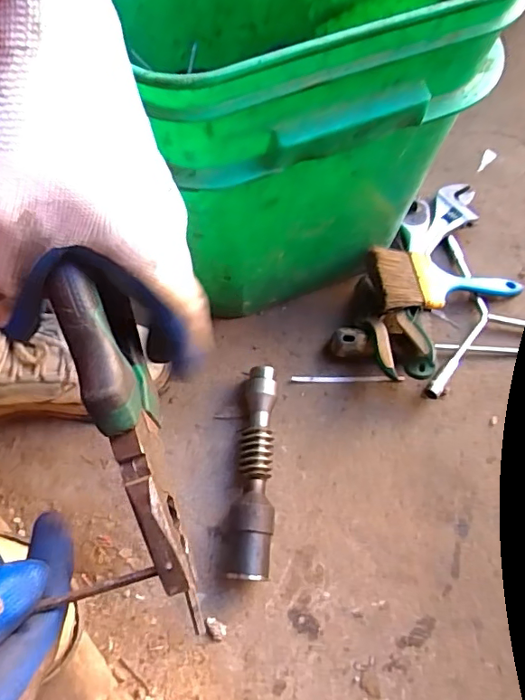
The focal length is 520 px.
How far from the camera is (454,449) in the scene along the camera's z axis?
1.831ft

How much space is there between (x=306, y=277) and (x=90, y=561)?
36.6 centimetres

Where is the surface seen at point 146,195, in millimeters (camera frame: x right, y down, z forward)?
(-46, -61, 207)

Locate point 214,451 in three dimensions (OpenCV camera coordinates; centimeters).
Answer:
(-5.0, 10.7, 54.6)

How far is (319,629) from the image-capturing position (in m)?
0.490

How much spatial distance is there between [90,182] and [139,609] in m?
0.441

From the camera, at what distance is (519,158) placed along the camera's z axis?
2.261 feet

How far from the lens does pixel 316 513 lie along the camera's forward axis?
52.7 cm

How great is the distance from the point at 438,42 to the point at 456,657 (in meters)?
0.514

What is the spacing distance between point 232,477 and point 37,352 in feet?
0.743

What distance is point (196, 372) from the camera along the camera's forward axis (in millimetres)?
589

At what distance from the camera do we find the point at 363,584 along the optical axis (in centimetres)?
50.6

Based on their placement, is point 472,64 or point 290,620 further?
point 290,620

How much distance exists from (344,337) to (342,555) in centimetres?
22.4

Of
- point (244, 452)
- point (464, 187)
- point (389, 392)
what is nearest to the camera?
point (244, 452)

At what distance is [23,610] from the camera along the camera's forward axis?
0.675 feet

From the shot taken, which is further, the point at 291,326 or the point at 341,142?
the point at 291,326

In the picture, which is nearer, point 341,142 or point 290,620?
point 341,142

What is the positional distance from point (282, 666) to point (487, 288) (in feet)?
1.477

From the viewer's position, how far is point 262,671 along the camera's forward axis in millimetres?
476

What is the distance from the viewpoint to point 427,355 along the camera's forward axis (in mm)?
521

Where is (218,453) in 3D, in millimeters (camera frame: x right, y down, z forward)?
(-47, 109, 545)

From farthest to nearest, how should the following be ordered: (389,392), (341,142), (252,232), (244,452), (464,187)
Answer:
(464,187), (389,392), (244,452), (252,232), (341,142)
